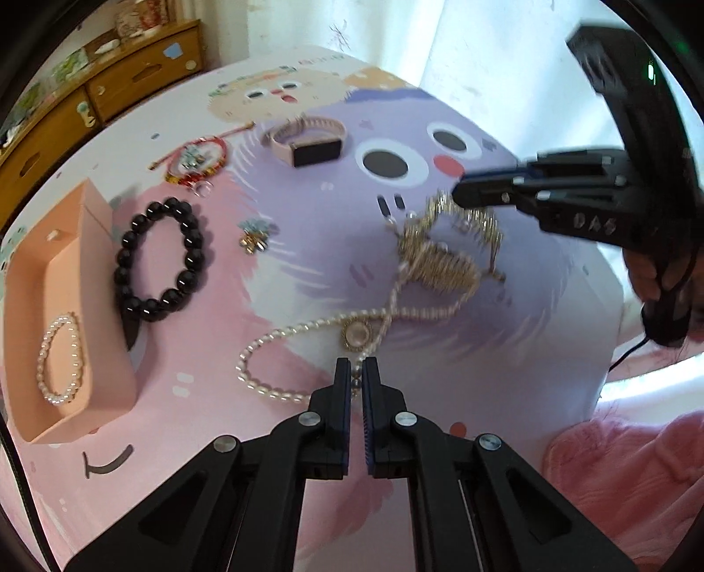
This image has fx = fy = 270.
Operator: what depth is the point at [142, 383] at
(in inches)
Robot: ~5.0 in.
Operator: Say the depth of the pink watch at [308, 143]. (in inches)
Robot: ~7.1 in.
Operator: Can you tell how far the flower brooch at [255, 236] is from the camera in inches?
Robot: ~6.6 in.
